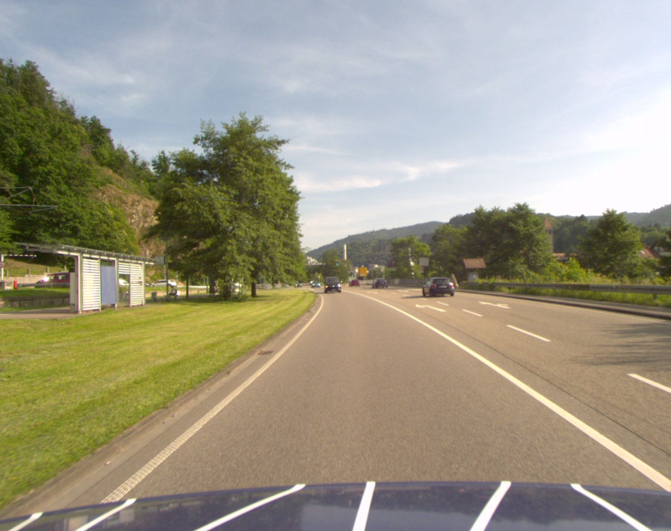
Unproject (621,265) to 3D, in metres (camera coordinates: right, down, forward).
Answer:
(27.83, 0.02, 36.30)

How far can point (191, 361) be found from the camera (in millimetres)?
8659

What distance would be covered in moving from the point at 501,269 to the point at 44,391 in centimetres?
4764

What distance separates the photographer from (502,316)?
1449 centimetres

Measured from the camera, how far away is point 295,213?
111 ft

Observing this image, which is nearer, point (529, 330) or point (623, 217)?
point (529, 330)

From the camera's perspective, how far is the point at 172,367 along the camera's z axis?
8.12 metres

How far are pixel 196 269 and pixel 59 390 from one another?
2248cm

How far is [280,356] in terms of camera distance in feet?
29.7

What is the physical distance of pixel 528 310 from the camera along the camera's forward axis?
52.1ft

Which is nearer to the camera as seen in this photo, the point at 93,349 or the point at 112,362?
the point at 112,362

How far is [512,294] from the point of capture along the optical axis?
25051 mm

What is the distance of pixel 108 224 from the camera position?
8480cm

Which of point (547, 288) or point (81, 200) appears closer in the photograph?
point (547, 288)

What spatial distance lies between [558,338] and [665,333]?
2591 mm

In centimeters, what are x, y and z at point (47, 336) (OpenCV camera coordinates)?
(-953, 240, 1422)

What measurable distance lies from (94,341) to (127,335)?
4.14ft

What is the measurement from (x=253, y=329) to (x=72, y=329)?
6839mm

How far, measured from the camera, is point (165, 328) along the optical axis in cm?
1589

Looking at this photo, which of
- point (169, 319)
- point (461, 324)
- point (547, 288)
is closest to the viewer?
point (461, 324)

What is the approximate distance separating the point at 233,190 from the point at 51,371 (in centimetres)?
2152

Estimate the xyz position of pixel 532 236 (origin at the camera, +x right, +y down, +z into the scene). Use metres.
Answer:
(24.76, -3.53, 47.98)

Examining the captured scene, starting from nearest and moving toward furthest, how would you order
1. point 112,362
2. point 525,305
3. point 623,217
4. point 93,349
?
point 112,362 → point 93,349 → point 525,305 → point 623,217
